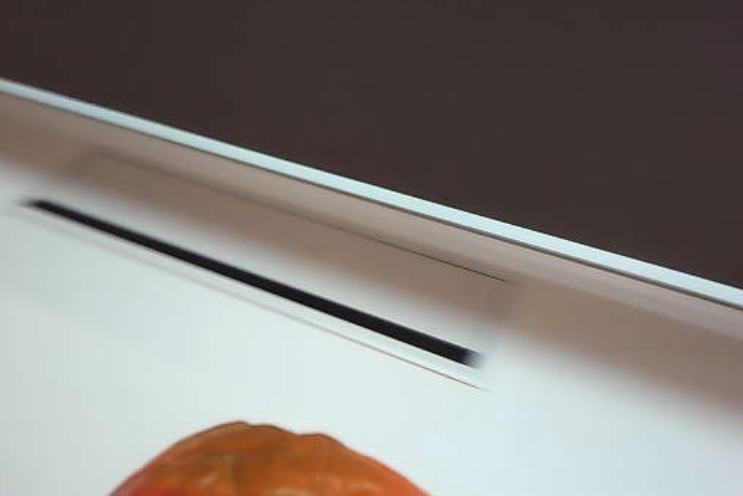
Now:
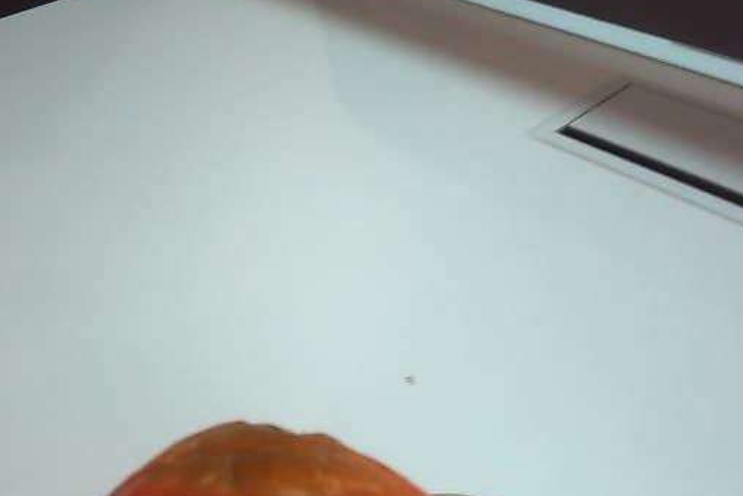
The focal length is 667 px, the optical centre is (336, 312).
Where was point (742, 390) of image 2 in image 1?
[91, 394]
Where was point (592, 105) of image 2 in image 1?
[66, 176]
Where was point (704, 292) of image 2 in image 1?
[94, 323]
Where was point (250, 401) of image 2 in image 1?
out of view
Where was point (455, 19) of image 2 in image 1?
out of view
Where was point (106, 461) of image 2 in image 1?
out of view
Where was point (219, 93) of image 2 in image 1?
out of view
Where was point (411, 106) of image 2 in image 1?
out of view
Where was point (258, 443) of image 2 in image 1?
on the gripper
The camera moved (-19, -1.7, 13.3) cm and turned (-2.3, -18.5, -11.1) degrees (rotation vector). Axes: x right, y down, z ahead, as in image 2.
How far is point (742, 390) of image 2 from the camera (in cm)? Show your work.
In image 1: (91, 394)
Lens distortion: small
Without the rotation = (91, 394) rotated by (2.3, 18.5, 11.1) degrees = (308, 337)
Shift in x = 308 - 742 = -434 px
Pixels from centre = 308 - 336 = -28 px
Depth = (focal length * move right - pixels from centre * move ahead) / shift = (667 * (-19) - (-28) * 13.3) / (-434) = (-12673 - (-372.4)) / (-434) = -12300.6 / (-434) = 28.3 cm
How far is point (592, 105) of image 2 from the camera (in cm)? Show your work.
In image 1: (66, 176)
Lens distortion: small
Without the rotation = (66, 176) rotated by (2.3, 18.5, 11.1) degrees = (323, 131)
Shift in x = 323 - 592 = -269 px
Pixels from centre = 323 - 336 = -13 px
Depth = (focal length * move right - pixels from centre * move ahead) / shift = (667 * (-19) - (-13) * 13.3) / (-269) = (-12673 - (-172.9)) / (-269) = -12500.1 / (-269) = 46.5 cm
